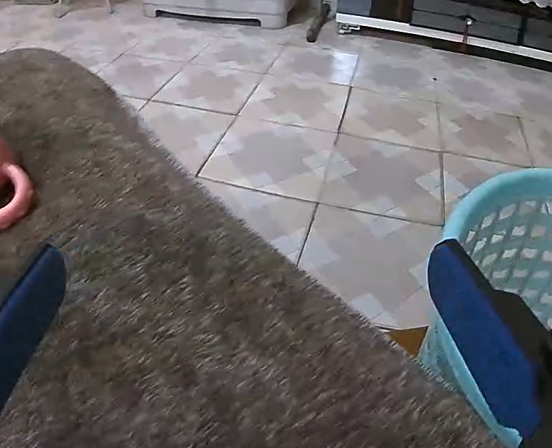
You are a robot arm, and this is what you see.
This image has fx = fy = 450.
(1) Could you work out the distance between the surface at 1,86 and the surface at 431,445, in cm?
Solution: 42.0
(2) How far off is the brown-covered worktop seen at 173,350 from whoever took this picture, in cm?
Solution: 19.9
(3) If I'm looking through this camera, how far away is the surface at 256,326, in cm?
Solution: 21.4
